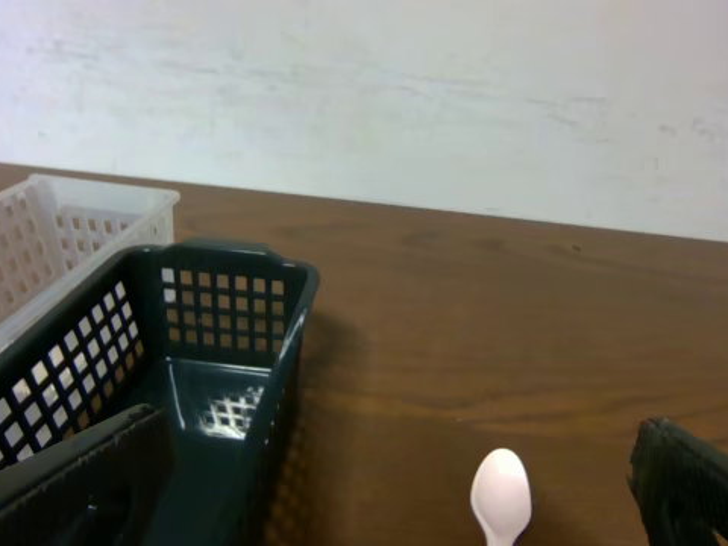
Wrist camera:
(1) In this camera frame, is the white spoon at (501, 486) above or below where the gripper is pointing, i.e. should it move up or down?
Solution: down
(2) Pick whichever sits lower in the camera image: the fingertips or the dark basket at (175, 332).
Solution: the fingertips
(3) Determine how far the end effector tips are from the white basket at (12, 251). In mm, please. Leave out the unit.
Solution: 382
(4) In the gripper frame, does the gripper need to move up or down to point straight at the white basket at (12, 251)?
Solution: down
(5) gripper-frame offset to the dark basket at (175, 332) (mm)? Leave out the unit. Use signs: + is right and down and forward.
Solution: (-160, 114, 226)
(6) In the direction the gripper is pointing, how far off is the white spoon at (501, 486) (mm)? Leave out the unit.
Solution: 135
